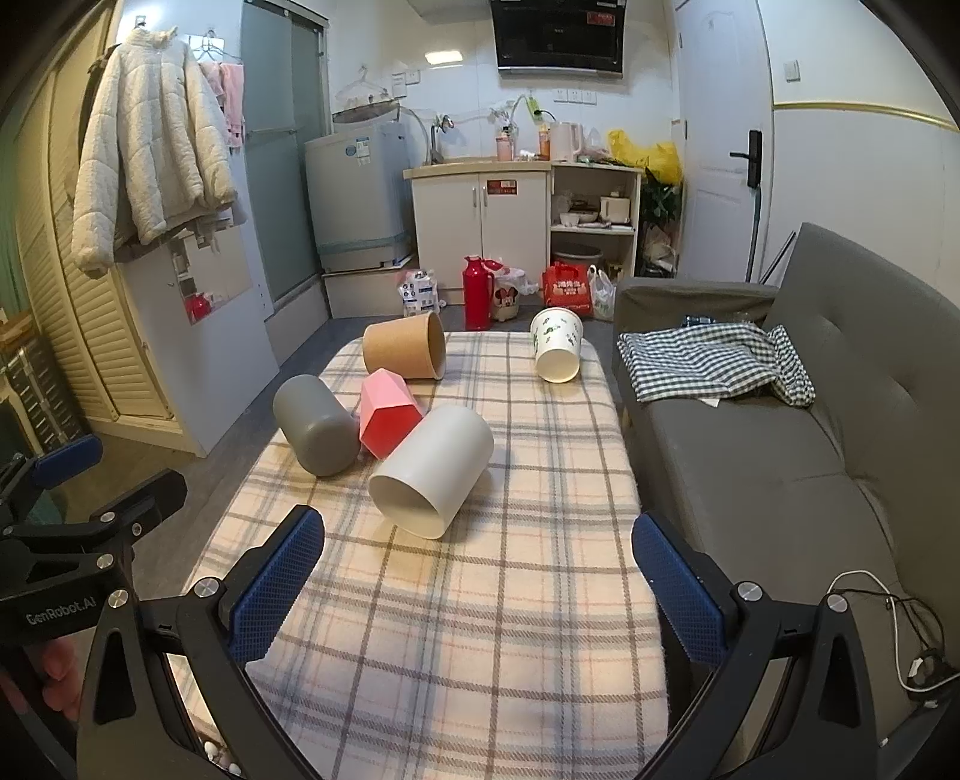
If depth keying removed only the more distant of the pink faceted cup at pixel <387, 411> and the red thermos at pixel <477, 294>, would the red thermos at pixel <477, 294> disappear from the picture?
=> yes
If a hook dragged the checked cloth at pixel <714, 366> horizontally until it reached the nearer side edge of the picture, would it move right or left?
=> right
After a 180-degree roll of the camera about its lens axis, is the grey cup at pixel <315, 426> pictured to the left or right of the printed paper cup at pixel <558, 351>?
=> right
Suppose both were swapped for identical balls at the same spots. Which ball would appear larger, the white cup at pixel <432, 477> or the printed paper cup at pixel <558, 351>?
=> the white cup
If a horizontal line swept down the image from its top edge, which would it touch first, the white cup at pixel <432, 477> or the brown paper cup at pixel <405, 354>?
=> the brown paper cup
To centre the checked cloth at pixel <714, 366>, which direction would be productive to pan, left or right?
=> right
